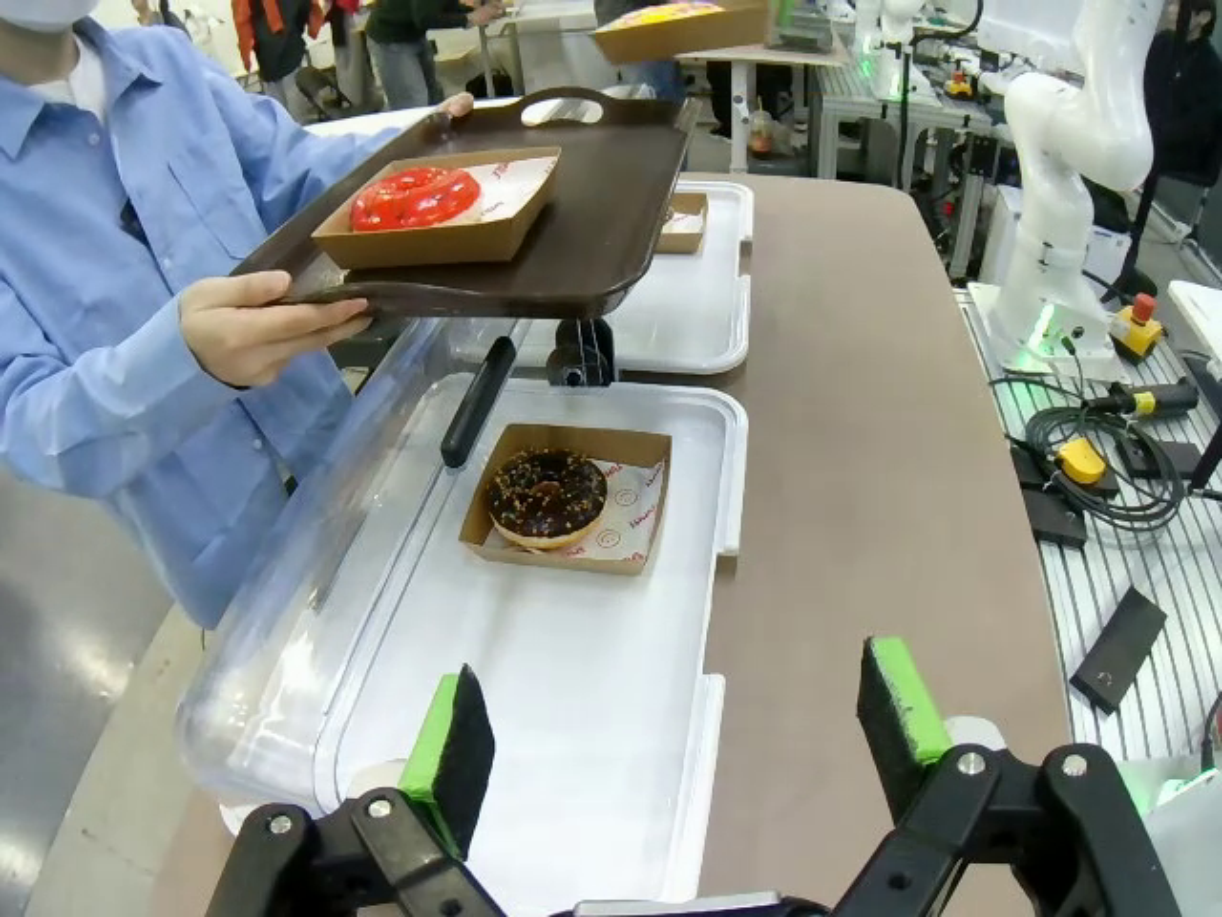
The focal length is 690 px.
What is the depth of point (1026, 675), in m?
0.441
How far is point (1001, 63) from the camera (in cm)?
210.9
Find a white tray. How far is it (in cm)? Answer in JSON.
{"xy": [575, 709], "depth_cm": 42.5}
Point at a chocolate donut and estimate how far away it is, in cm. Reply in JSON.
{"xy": [548, 493], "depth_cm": 54.3}
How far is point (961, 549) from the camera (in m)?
0.536
